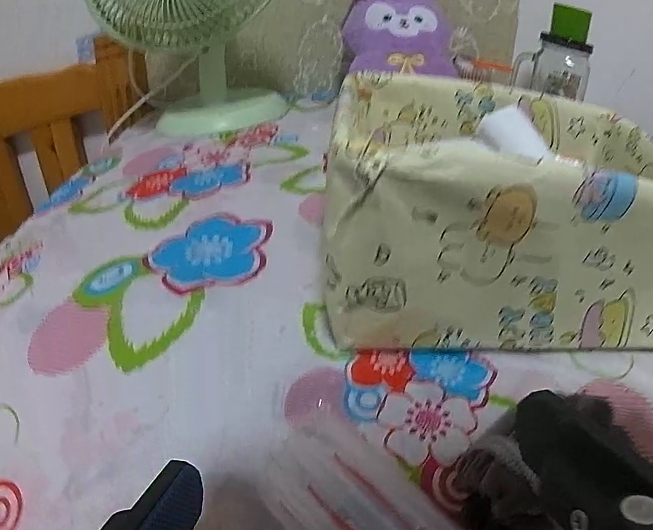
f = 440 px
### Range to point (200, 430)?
16.5 centimetres

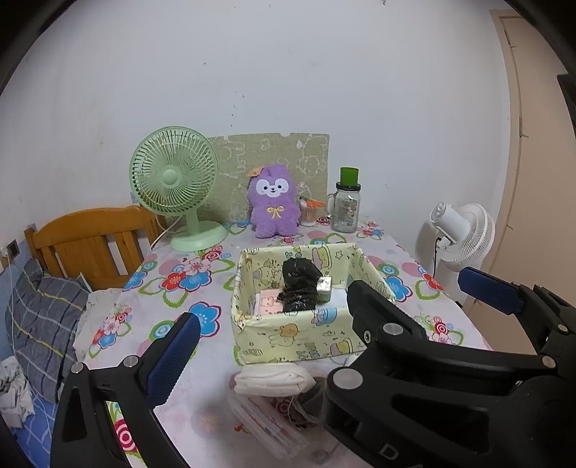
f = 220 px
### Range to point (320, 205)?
60.9 centimetres

